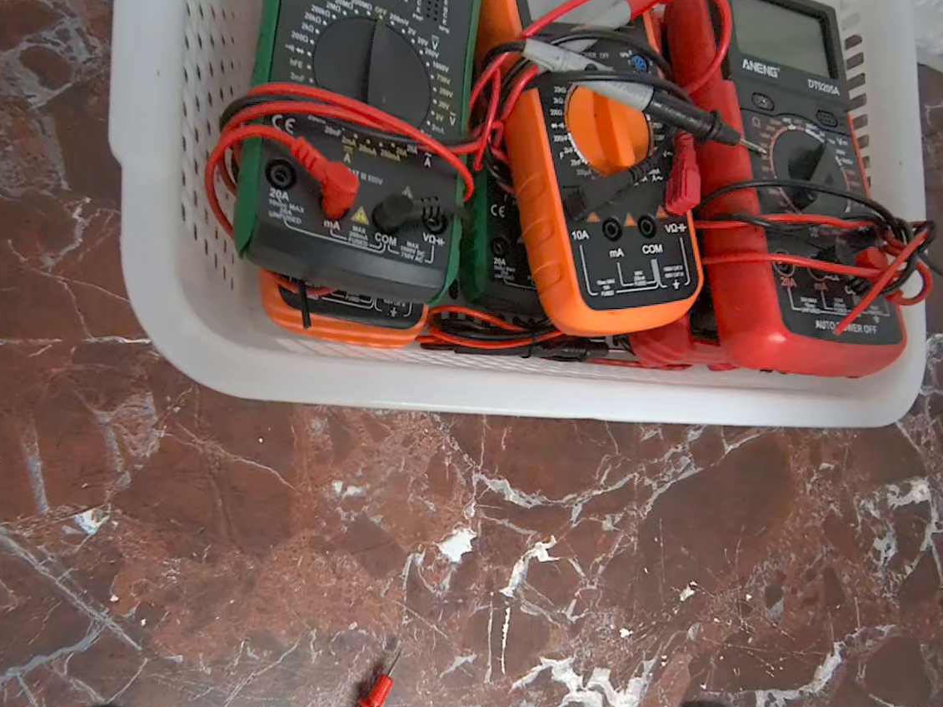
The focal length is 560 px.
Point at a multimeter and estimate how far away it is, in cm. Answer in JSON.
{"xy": [616, 266], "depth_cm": 23.7}
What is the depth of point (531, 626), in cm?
30.7
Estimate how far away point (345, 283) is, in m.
0.201
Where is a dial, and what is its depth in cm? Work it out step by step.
Pixel: (366, 58)
Opposite edges: (318, 39), (430, 85)
Apparent span = √((430 - 318)² + (85 - 39)²) = 121 px
Physical span ≈ 4.2 cm
Distance = focal length × physical span / apparent span = 560 × 4.2 / 121 = 19.4 cm
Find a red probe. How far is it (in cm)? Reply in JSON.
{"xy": [371, 704], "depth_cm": 26.5}
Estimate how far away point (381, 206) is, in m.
0.186
